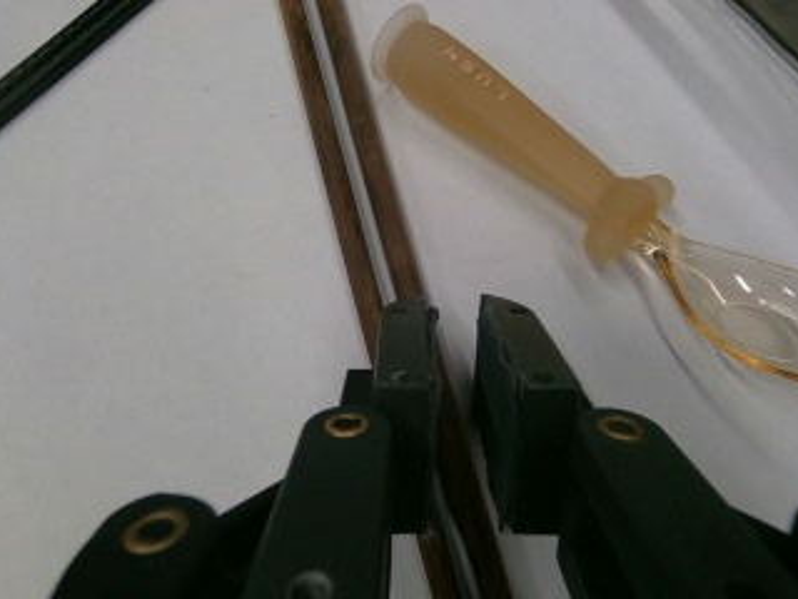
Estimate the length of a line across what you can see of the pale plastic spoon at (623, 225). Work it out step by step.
Real span ≈ 2.3 cm
Endpoints: (600, 261), (656, 175)
Span in the image = √((656 − 600)² + (261 − 175)²) = 103 px
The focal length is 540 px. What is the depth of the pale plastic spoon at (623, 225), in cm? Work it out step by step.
Distance from the camera = focal length × real span / span in the image = 540 × 2.3 / 103 = 12.1 cm
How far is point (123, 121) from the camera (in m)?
0.149
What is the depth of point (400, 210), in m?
0.132
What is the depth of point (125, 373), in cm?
12.0
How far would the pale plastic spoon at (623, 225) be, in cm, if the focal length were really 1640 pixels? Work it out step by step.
Distance from the camera = focal length × real span / span in the image = 1640 × 2.3 / 103 = 36.6 cm
